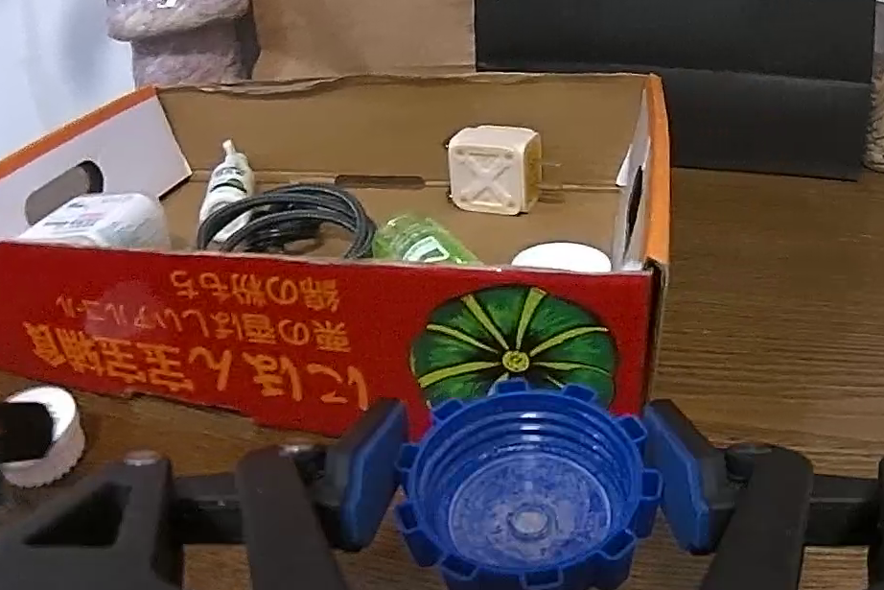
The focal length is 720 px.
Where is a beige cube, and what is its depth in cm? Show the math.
Pixel: (495, 161)
Opposite edges: (449, 169), (540, 169)
Span in pixels = 540 - 449 = 91 px
True span ~ 4.8 cm
Distance = focal length * true span / span in pixels = 720 * 4.8 / 91 = 38.0 cm
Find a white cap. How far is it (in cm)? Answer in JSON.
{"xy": [69, 442], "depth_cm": 20.0}
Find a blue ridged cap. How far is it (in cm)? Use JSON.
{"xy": [532, 490], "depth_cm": 12.3}
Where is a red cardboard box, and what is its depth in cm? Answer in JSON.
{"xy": [276, 339], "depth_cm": 20.4}
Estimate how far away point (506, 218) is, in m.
0.377
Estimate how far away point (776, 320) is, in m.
0.282
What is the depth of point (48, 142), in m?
0.325
